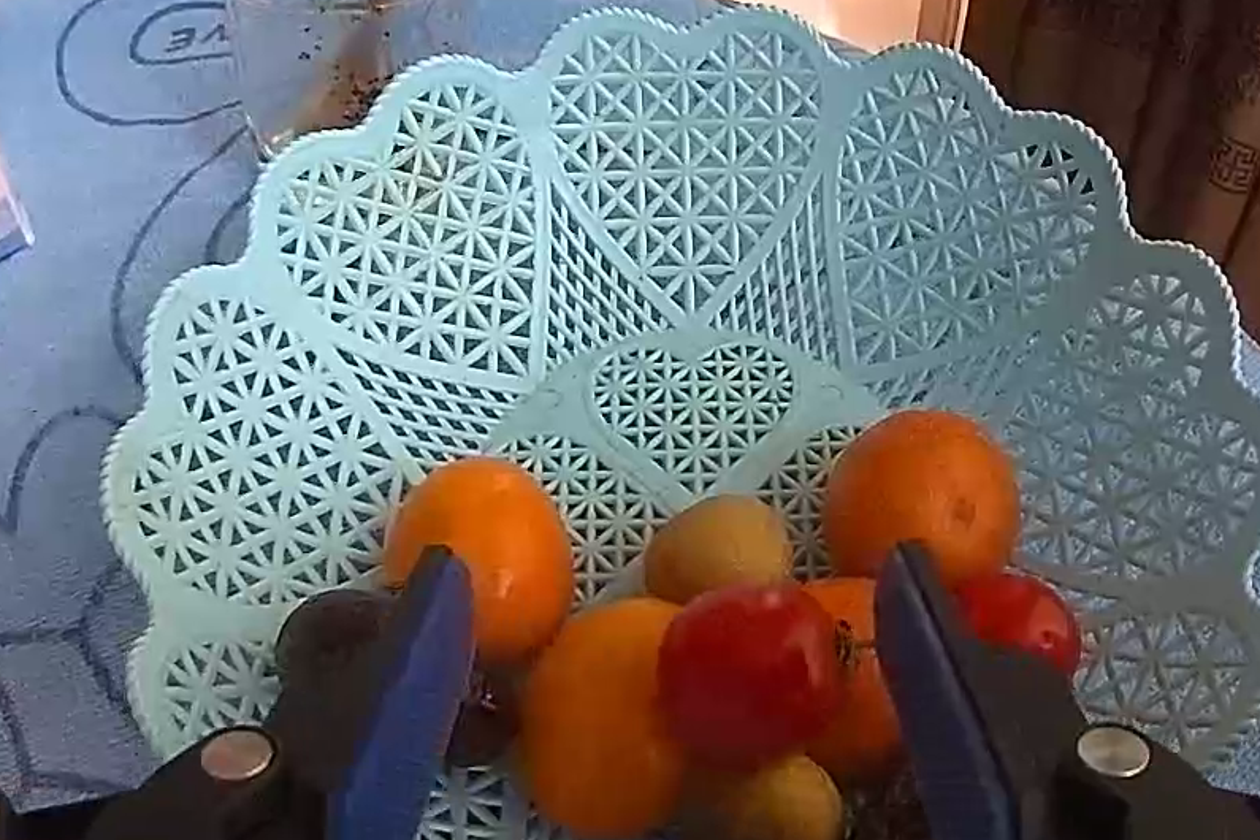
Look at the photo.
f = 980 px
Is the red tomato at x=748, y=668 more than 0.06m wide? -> No
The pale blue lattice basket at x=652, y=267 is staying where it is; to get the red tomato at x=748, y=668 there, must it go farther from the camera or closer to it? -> Farther
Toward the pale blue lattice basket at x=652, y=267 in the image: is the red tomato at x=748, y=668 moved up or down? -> Up
